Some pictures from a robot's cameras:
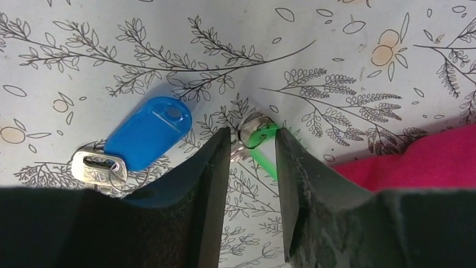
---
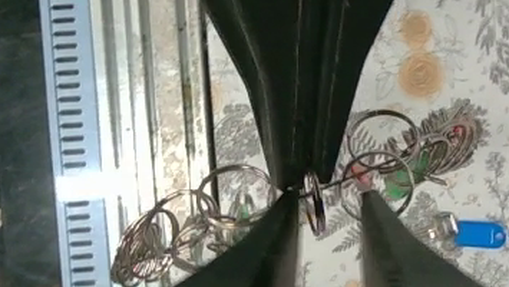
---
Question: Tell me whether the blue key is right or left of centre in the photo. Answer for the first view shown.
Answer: left

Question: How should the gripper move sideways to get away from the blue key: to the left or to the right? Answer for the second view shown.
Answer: left

